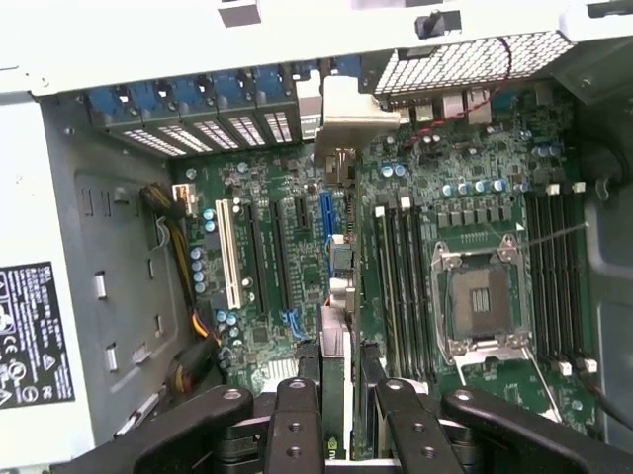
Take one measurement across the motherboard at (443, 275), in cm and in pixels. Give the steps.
Real span ≈ 30.8 cm
Endpoints: (212, 308), (586, 255)
Span in the image = √((586 - 212)² + (308 - 255)²) = 378 px
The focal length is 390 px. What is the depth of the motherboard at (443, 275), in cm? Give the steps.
Depth = focal length · real span / span in the image = 390 · 30.8 / 378 = 31.8 cm
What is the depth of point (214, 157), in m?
0.31
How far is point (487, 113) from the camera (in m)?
0.28
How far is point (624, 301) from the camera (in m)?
0.28
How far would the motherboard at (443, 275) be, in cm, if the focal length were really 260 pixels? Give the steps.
Depth = focal length · real span / span in the image = 260 · 30.8 / 378 = 21.2 cm
